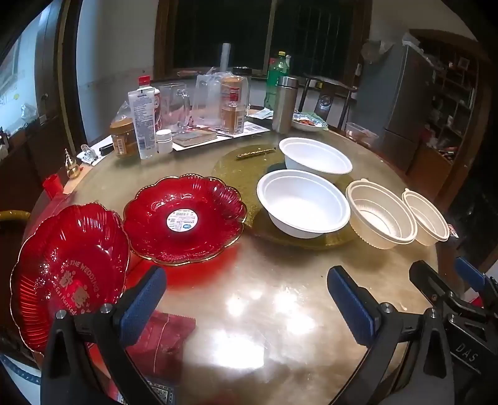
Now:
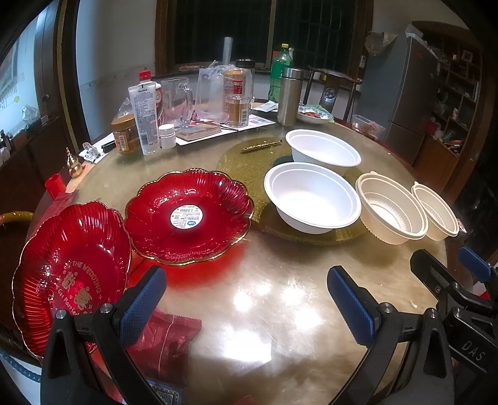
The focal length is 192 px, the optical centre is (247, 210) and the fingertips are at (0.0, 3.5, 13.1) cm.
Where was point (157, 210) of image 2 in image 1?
[153, 213]
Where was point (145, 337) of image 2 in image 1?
[142, 336]
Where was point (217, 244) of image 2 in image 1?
[211, 247]
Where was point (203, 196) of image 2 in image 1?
[199, 201]
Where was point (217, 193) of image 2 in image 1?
[212, 198]
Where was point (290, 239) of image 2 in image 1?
[281, 243]
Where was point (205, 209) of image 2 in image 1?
[200, 213]
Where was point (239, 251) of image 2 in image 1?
[232, 254]
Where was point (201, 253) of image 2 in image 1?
[196, 255]
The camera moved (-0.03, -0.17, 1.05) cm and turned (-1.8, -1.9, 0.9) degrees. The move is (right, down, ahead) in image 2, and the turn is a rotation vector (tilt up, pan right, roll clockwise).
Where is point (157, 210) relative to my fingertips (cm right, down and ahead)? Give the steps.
In image 1: (153, 213)
Lens distortion: small
With the camera's turn undone = (153, 213) rotated by (1.8, 1.9, -0.9) degrees = (161, 208)
Shift in x = 161 - 157 = 4 px, too small to triangulate
Estimated depth ≈ 23.2 cm
Right of the camera ≈ -11.8 cm
Down from the camera ≈ 0.0 cm
Offset = (right, down, depth) - fingertips = (-11.8, 0.0, 23.2) - (0.0, 3.5, 13.1) = (-11.8, -3.5, 10.1) cm
Between the fingers? no
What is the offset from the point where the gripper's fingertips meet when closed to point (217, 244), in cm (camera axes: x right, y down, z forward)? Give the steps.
In image 1: (211, 247)
Lens distortion: small
With the camera's turn undone = (211, 247) rotated by (1.8, 1.9, -0.9) degrees = (218, 241)
Shift in y = 241 - 244 = -3 px, too small to triangulate
Estimated depth ≈ 19.3 cm
Right of the camera = (x - centre x) * depth / focal length = (217 - 247) * 19.3 / 192 = -3.0 cm
Down from the camera = (y - centre y) * depth / focal length = (244 - 210) * 19.3 / 192 = 3.4 cm
Offset = (right, down, depth) - fingertips = (-3.0, 3.4, 19.3) - (0.0, 3.5, 13.1) = (-3.0, -0.1, 6.2) cm
Between the fingers? no
